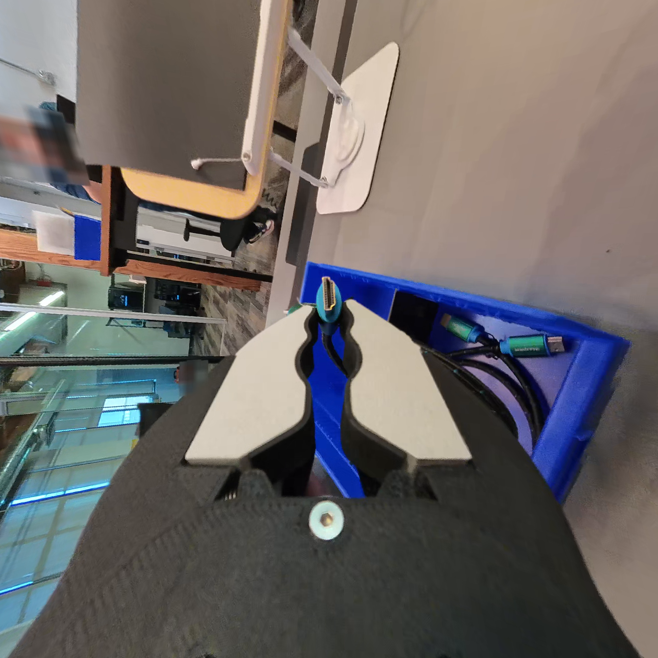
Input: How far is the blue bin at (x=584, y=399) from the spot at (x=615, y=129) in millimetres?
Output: approx. 193 mm
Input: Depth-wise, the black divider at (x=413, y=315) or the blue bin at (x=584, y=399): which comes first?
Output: the blue bin
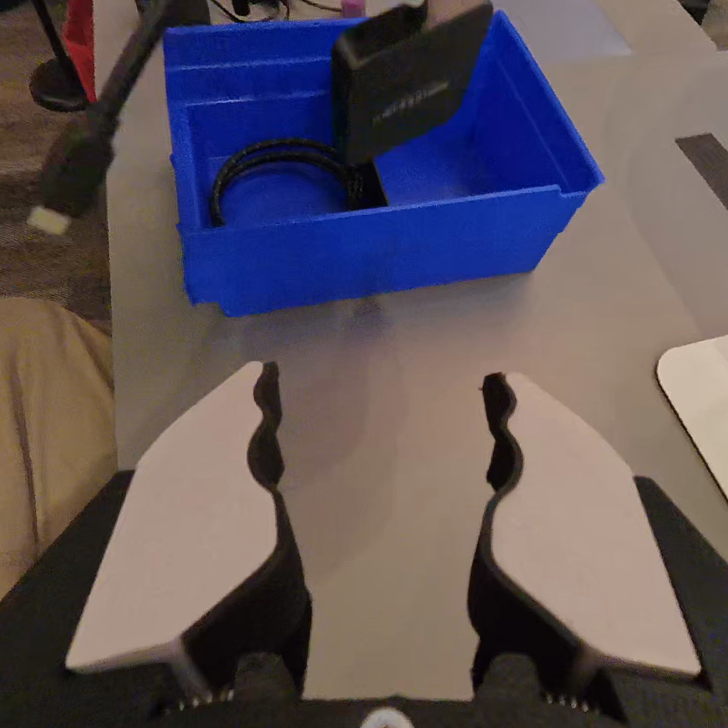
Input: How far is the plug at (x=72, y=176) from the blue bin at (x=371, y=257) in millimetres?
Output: approx. 248 mm
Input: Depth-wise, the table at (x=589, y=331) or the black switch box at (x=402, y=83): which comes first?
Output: the black switch box
